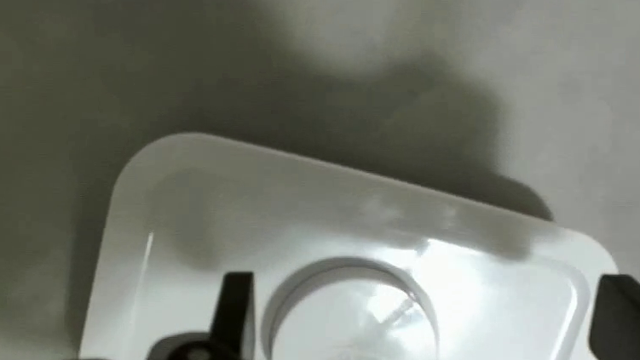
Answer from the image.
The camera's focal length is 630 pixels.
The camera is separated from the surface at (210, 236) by 21.1 centimetres.
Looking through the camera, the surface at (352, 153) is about 21.5 centimetres away.
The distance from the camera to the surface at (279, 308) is 21.6 centimetres.
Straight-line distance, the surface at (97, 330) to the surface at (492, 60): 16.3 centimetres.
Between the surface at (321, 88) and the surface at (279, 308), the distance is 7.7 centimetres.
